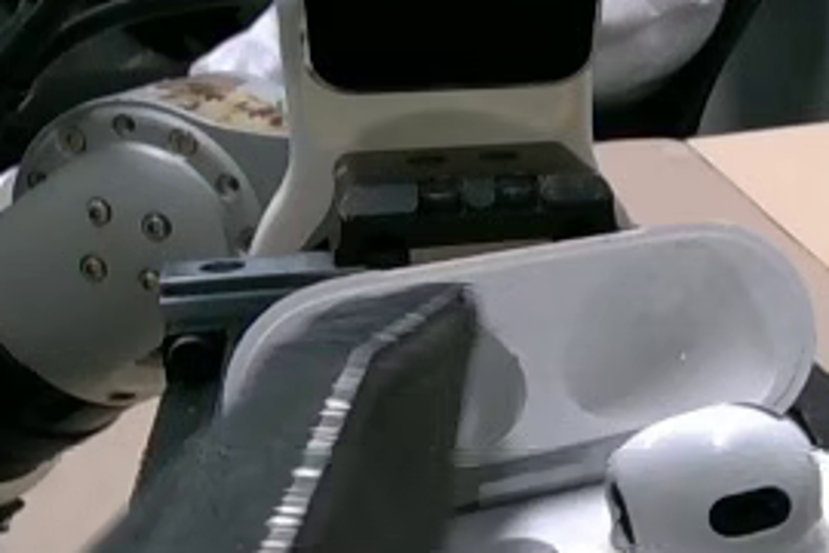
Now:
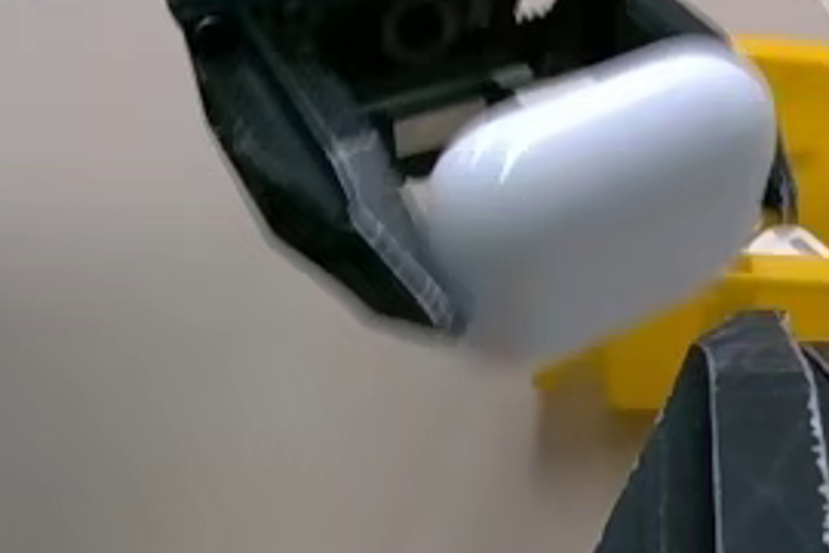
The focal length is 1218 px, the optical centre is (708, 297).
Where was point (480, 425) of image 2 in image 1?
out of view
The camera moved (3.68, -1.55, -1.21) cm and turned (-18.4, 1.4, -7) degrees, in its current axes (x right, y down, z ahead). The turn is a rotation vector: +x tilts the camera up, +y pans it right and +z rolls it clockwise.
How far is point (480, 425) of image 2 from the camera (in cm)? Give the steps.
In image 1: out of view, so can't triangulate
Depth ~ 38.4 cm
